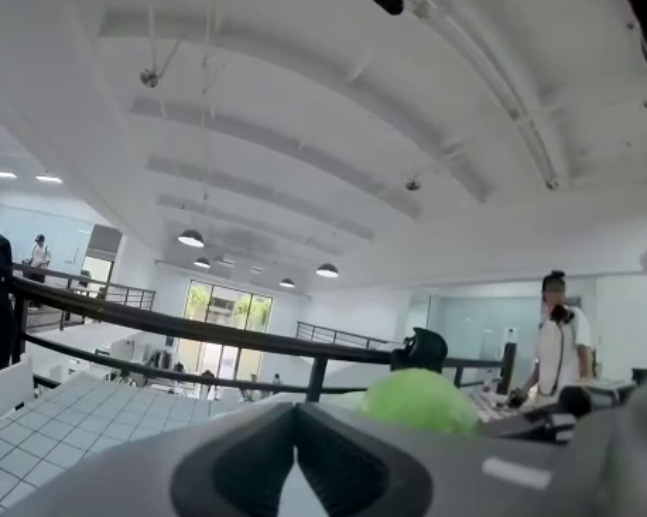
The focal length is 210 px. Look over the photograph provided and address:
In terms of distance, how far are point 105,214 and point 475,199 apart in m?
6.302

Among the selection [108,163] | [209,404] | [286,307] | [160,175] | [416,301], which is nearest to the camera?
[209,404]

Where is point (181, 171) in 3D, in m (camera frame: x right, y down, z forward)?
(-2.632, -1.790, 3.515)

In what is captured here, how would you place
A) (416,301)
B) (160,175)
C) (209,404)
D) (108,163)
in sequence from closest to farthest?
(209,404) → (108,163) → (160,175) → (416,301)

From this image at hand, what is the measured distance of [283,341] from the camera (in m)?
0.852

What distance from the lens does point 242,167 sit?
3666 millimetres

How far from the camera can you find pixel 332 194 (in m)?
4.177

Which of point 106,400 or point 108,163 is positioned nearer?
point 106,400

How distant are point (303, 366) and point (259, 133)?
5470mm

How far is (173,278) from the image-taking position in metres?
4.857

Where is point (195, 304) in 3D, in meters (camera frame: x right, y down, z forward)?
(-3.362, 1.138, 4.896)

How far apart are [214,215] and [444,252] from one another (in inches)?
193.55

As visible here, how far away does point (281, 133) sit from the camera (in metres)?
3.023

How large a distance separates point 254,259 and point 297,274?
4.364 feet

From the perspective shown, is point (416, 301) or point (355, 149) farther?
point (416, 301)

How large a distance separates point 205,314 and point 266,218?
2.980 meters

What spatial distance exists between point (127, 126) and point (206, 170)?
1.590 metres

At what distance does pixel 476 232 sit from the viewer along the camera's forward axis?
11.785 ft

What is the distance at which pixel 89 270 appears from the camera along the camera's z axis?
3.005 m

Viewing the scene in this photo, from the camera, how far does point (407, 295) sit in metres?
4.582

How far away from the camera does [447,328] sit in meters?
4.755

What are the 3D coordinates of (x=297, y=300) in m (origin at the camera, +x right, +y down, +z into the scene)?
(-0.735, 1.188, 5.987)

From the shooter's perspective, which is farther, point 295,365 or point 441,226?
point 295,365
